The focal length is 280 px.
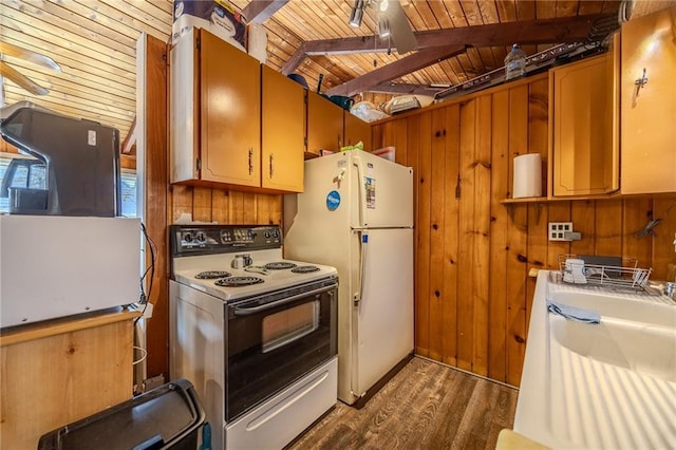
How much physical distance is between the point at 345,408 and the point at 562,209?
1980 mm

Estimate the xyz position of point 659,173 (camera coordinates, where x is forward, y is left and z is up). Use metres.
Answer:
(1.23, -1.43, 0.23)

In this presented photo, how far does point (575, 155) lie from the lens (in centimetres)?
167

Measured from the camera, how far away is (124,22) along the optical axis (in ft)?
7.20

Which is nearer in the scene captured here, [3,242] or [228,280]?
[3,242]

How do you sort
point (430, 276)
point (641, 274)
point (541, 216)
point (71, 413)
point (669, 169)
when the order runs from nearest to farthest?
point (71, 413), point (669, 169), point (641, 274), point (541, 216), point (430, 276)

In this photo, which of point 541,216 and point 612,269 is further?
point 541,216

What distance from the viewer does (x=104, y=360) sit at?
3.37 ft

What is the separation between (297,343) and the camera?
152 cm

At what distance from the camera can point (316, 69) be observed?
9.56 feet

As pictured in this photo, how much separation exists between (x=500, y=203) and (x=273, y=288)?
179 centimetres

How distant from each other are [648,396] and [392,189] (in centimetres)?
170

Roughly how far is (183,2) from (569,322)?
2.40m

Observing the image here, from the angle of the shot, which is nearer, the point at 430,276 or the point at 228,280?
the point at 228,280

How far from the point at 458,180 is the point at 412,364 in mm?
1624

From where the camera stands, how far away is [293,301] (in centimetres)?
147

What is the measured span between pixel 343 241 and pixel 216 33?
1.42m

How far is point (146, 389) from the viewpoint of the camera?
152cm

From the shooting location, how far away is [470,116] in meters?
2.23

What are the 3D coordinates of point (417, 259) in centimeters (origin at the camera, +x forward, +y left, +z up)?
(252, -73, -31)

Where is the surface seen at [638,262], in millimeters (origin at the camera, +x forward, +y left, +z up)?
(1632, -1782, -222)

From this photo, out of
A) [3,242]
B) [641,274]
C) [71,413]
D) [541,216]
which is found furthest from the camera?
[541,216]

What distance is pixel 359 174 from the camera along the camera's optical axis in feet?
5.97
